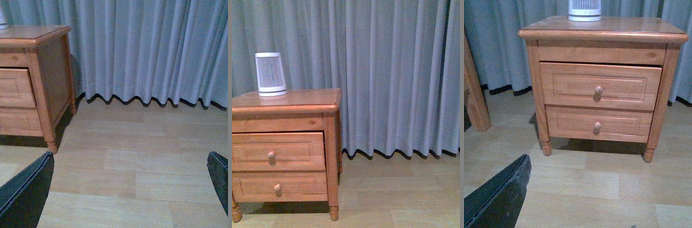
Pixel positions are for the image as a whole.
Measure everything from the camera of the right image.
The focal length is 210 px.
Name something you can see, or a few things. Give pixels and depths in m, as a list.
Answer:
- wooden post [464,70]: 0.852 m

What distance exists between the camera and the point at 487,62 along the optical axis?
1129mm

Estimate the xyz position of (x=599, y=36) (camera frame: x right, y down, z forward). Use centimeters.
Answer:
(5.7, -20.4, 55.1)

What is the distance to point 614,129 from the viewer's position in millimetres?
709

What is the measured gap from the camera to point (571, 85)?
65.0 centimetres

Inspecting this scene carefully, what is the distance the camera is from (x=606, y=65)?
604 millimetres

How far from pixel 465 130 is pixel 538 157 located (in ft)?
1.416

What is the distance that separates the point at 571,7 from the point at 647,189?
0.666 meters

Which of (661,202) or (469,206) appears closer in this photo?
(469,206)

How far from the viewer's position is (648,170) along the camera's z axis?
2.523ft

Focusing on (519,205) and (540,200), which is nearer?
(519,205)

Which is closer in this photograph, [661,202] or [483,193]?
[483,193]

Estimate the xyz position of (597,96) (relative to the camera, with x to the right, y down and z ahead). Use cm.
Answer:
(6.1, -5.5, 65.1)

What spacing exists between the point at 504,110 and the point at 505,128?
0.180 metres

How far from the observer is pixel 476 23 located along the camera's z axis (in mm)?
1028

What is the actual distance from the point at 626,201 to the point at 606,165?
17.6 cm

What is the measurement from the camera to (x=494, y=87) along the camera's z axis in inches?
47.57

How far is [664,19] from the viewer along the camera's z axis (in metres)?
0.903
